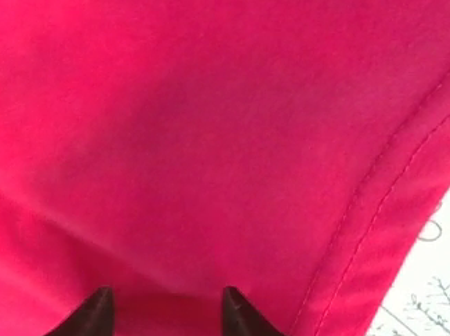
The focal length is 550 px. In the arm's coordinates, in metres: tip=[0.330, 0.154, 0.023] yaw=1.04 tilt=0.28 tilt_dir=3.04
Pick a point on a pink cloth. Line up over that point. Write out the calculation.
Pink cloth: at (11, 103)
Where the gripper would land: (168, 281)
Gap right in the picture: about -0.036 m
Gap up in the picture: about 0.053 m
Picture right, in the arm's axes = (cos(yaw), sin(yaw)) = (cos(1.04), sin(1.04)) = (0.506, 0.862)
Picture up, in the arm's axes = (-sin(yaw), cos(yaw)) = (-0.862, 0.506)
Move = gap right * picture right + gap up * picture up = -0.036 * (0.506, 0.862) + 0.053 * (-0.862, 0.506) = (-0.064, -0.004) m
Goal = tip + move = (0.330, 0.154) + (-0.064, -0.004) = (0.266, 0.150) m
Distance to move = sqrt((-0.064)^2 + (-0.004)^2) = 0.064 m
Lined up already (within 0.02 m)? 0.064 >= 0.02, so no
